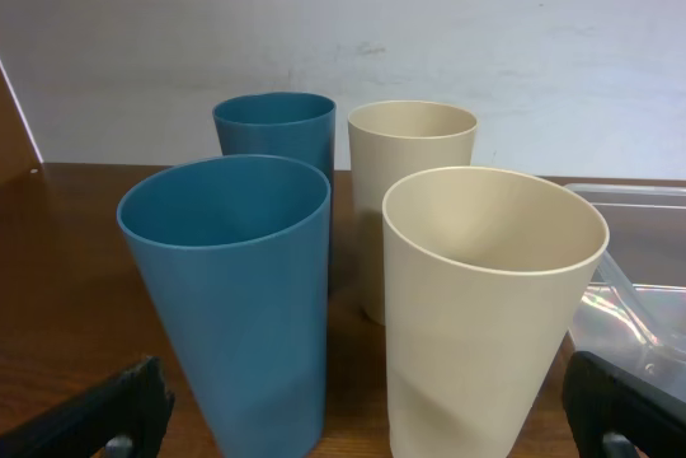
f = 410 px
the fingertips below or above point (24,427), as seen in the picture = above
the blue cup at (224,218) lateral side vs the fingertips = left
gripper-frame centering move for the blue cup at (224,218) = left 8.1 centimeters, down 2.3 centimeters
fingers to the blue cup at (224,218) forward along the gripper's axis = 13.8 centimeters
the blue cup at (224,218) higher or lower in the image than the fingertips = higher
